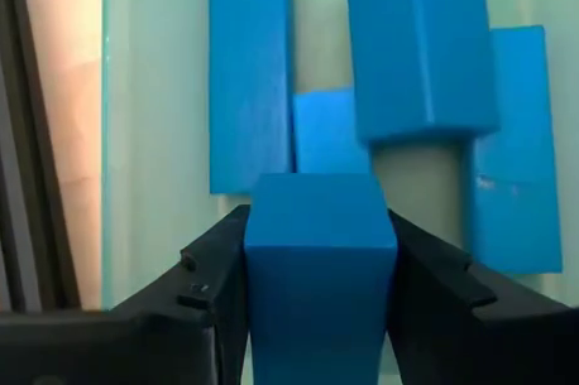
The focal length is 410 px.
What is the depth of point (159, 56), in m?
0.17
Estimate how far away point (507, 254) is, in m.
0.12
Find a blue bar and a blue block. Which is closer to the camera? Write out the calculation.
Blue bar: pixel (330, 150), depth ≈ 13.2 cm
Blue block: pixel (319, 231), depth ≈ 8.3 cm
Comparison: 8.3 < 13.2
Answer: blue block
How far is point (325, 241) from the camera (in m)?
0.08
